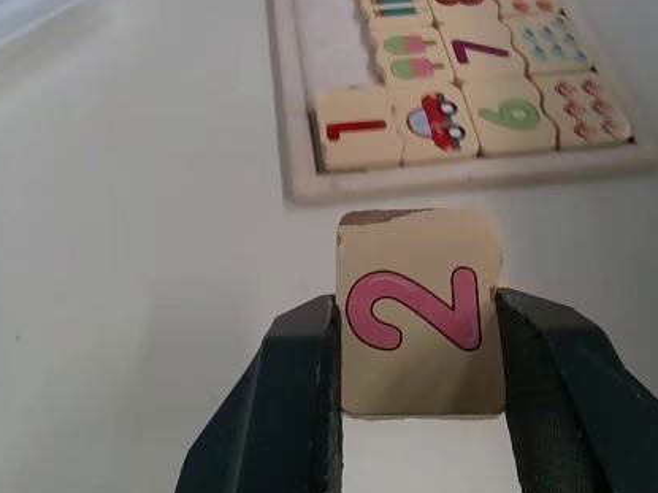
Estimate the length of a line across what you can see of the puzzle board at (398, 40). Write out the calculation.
Actual size ≈ 13.1 cm
Endpoints: (275, 52), (587, 23)
Size in the image = √((587 − 275)² + (52 − 23)²) = 313 px
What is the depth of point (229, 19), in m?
0.259
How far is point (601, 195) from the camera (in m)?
0.209
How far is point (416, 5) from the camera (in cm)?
25.9
